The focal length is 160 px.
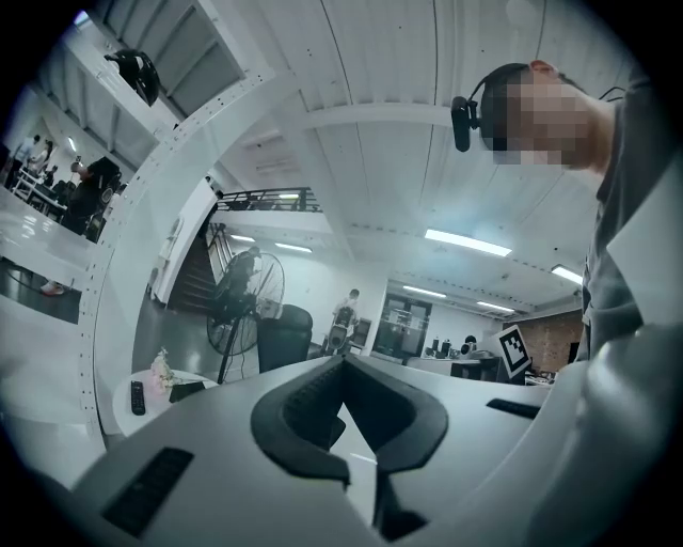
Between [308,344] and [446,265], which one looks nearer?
[308,344]

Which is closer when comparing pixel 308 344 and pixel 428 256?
pixel 308 344

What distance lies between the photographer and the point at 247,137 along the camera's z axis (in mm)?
4176

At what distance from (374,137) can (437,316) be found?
5.446 m

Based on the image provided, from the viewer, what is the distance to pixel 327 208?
2.417 meters

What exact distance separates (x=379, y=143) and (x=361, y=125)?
0.268 m

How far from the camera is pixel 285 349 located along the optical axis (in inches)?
41.34

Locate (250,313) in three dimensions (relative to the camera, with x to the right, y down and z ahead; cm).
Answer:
(-68.2, 29.6, 110.7)

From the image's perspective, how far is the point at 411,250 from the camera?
3.201m

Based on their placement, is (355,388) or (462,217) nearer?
(355,388)

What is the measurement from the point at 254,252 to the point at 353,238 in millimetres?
2014

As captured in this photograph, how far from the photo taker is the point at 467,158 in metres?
1.146

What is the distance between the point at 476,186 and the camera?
137.7 cm

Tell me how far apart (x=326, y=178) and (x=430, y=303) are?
516.1 centimetres

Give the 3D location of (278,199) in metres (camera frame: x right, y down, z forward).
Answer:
(-1.847, -2.217, 4.330)

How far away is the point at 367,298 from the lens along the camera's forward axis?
3.859 metres

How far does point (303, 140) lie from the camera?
4.524 feet

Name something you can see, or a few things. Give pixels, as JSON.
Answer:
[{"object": "phone", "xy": [188, 392]}]
